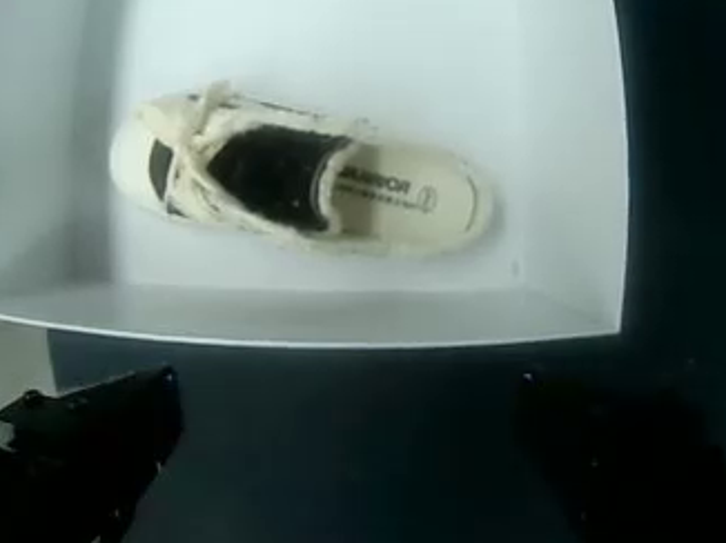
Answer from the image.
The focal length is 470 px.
[request] is the shoe thinner than 200 millimetres across
[reply] Yes.
